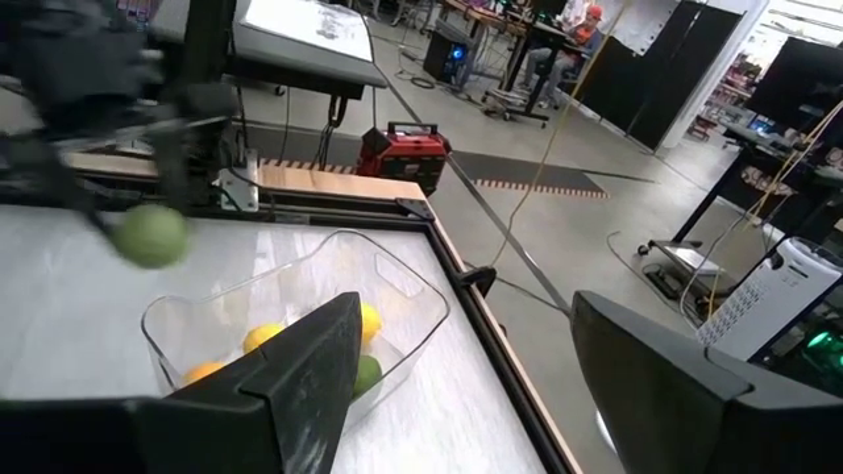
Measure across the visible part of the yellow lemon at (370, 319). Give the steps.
True size ≈ 3.7 cm
Endpoints: (370, 305), (372, 338)
Size in pixels = √((372 − 370)² + (338 − 305)²) = 33 px
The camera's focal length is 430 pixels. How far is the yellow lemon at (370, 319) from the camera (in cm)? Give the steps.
Depth = focal length × true size ÷ size in pixels = 430 × 3.7 ÷ 33 = 48.2 cm
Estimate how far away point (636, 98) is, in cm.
547.9
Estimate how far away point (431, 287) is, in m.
0.646
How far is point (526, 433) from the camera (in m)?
0.494
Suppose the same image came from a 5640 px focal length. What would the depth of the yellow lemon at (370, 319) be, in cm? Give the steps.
Depth = focal length × true size ÷ size in pixels = 5640 × 3.7 ÷ 33 = 632.4 cm
